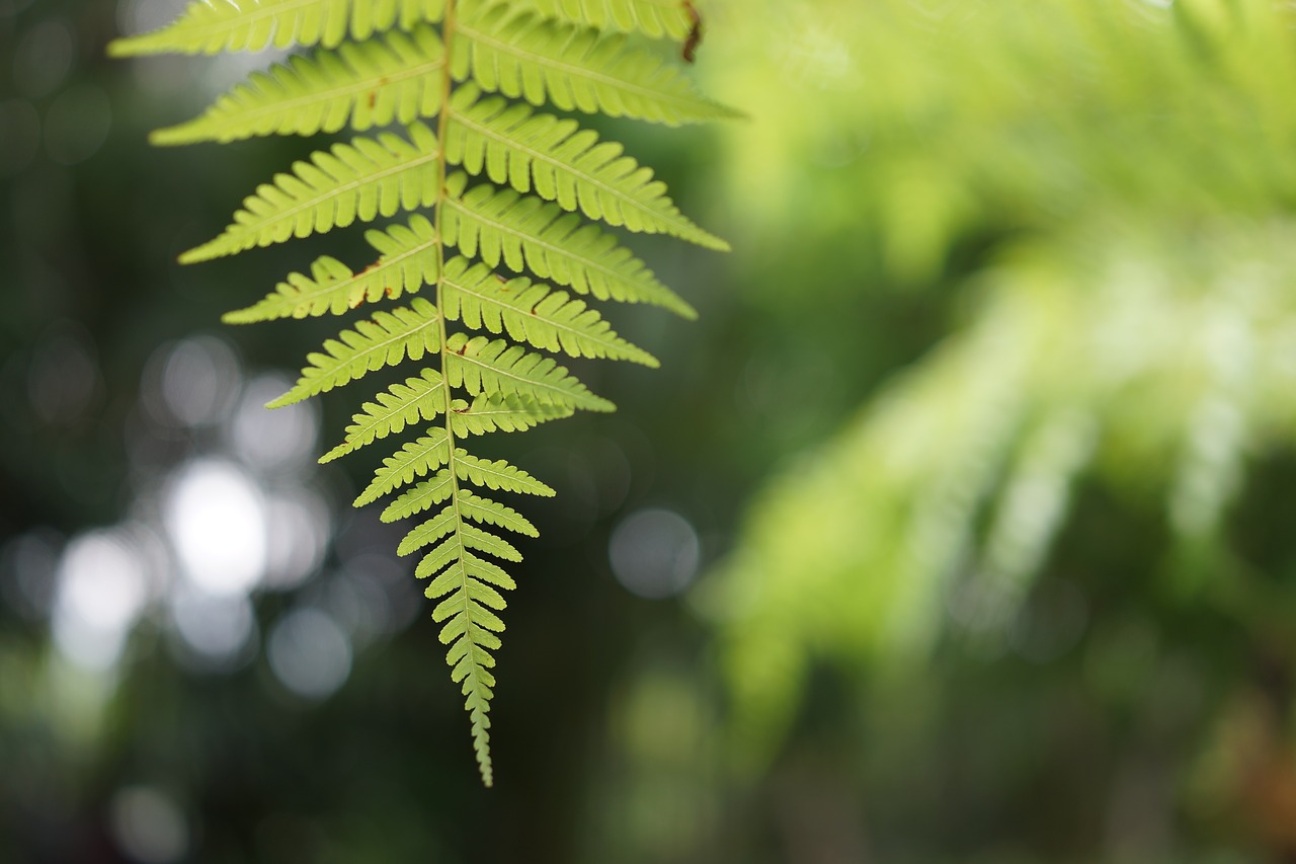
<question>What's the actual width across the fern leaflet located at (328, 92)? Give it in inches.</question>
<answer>roughly 0.7 in</answer>
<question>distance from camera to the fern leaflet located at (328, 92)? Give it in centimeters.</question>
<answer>roughly 27.0 cm</answer>
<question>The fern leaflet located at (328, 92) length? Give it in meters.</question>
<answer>roughly 0.072 m</answer>
